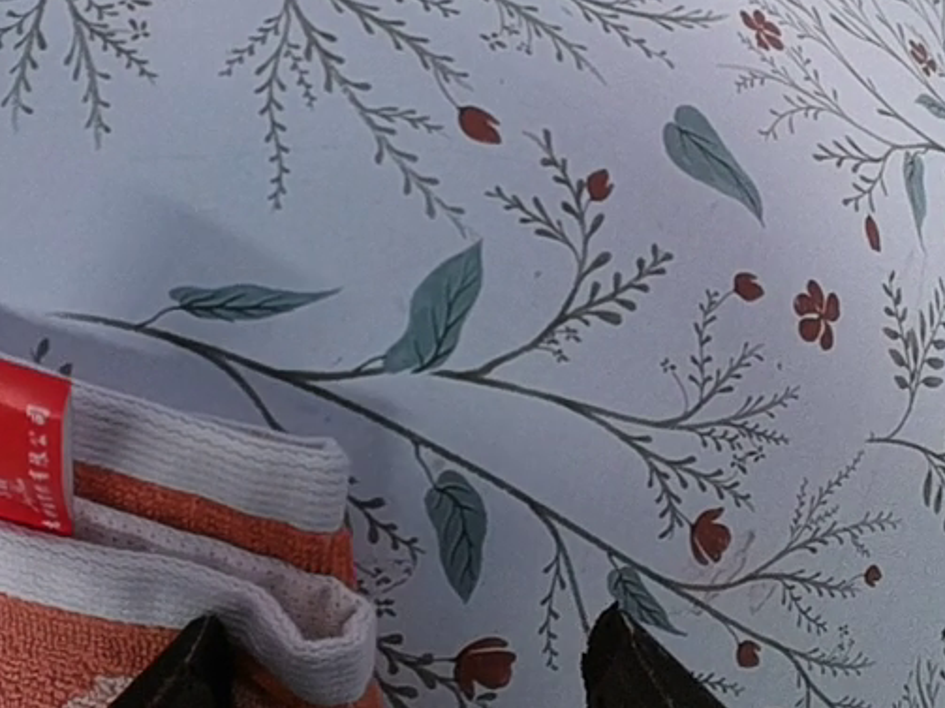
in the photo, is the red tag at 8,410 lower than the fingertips no
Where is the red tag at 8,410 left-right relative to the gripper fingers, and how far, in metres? left by 0.051 m
